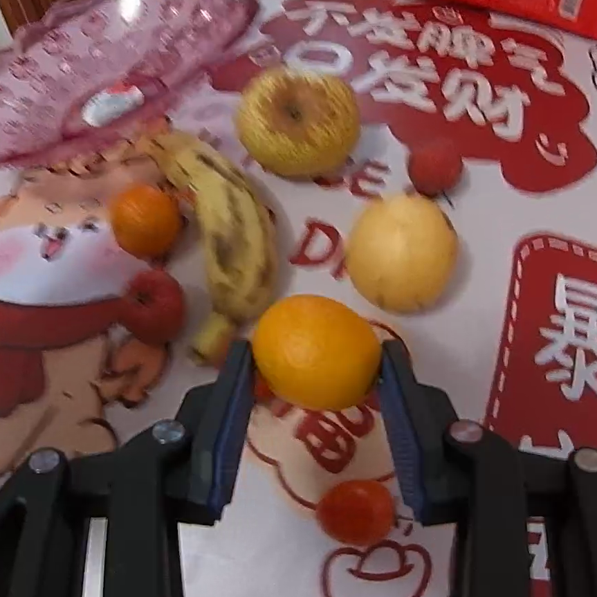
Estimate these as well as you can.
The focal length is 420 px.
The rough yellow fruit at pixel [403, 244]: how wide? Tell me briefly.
Roughly 1.9 in.

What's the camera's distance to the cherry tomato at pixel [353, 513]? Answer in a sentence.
The depth is 5.1 in.

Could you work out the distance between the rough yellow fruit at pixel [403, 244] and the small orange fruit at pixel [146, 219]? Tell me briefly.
Around 5.0 in, point to point.

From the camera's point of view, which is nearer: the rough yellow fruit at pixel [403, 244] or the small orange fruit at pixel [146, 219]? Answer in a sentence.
That's the rough yellow fruit.

